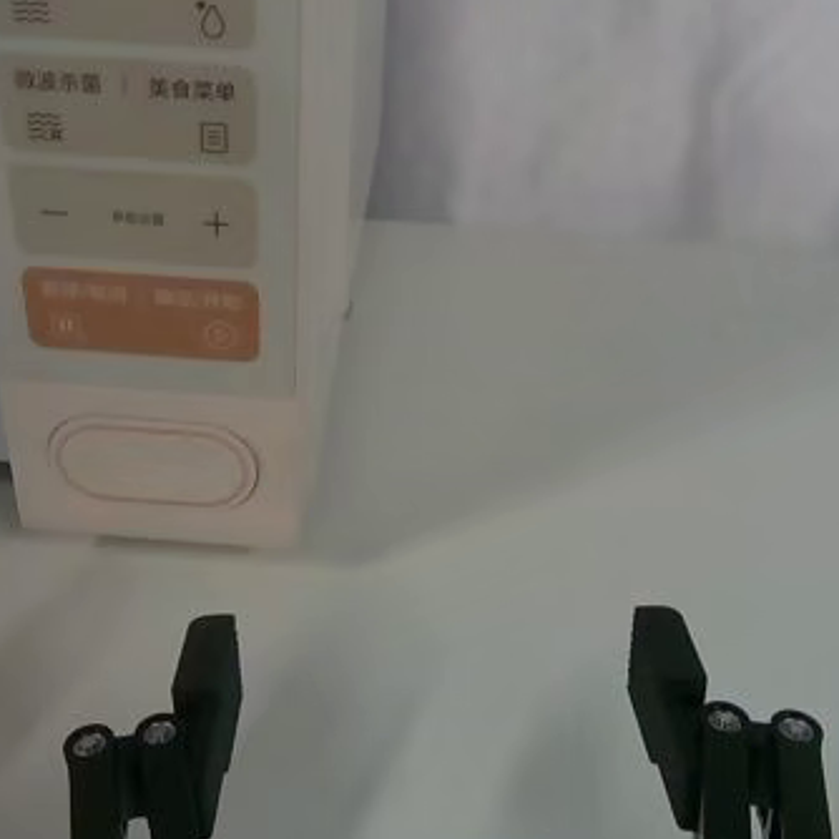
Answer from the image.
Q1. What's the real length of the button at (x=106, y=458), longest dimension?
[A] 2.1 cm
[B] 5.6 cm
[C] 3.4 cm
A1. [B] 5.6 cm

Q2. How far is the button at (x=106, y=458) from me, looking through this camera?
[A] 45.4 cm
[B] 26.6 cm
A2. [B] 26.6 cm

